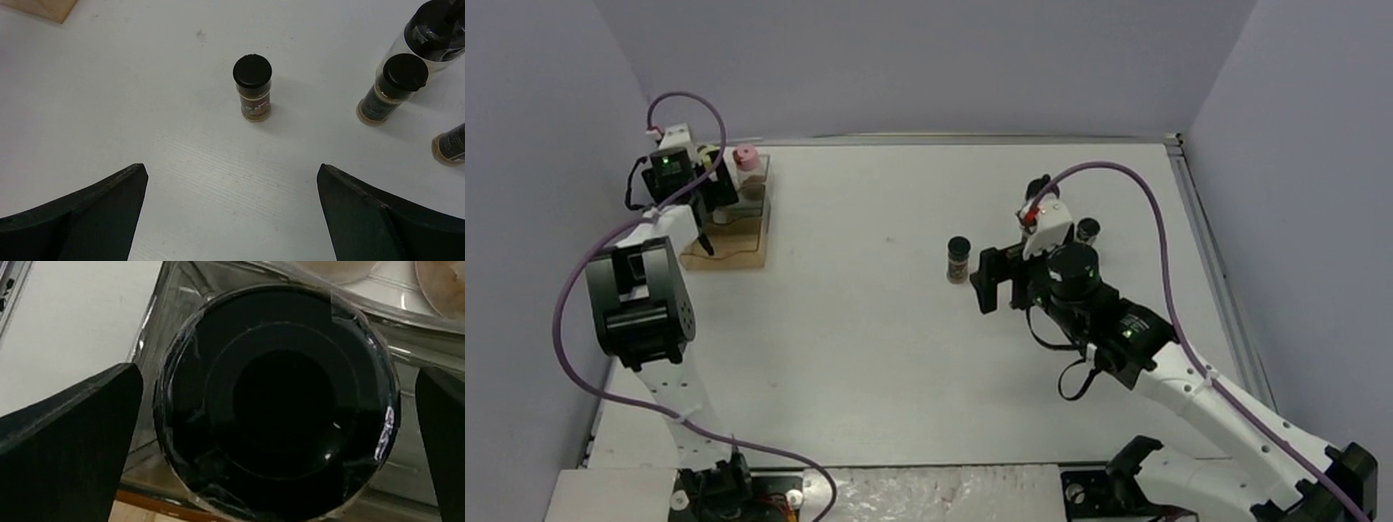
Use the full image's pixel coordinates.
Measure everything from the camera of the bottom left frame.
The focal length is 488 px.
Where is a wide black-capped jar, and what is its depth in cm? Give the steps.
Pixel: (276, 404)
Opposite edges: (153, 415), (400, 393)
Size in the image = sqrt((400 - 153)**2 + (415 - 393)**2) = 248 px
Physical size ~ 5.6 cm
Distance = focal length * physical size / size in the image = 488 * 5.6 / 248 = 11.0 cm
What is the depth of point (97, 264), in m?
0.225
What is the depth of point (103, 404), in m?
0.125
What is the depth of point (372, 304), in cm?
18.9
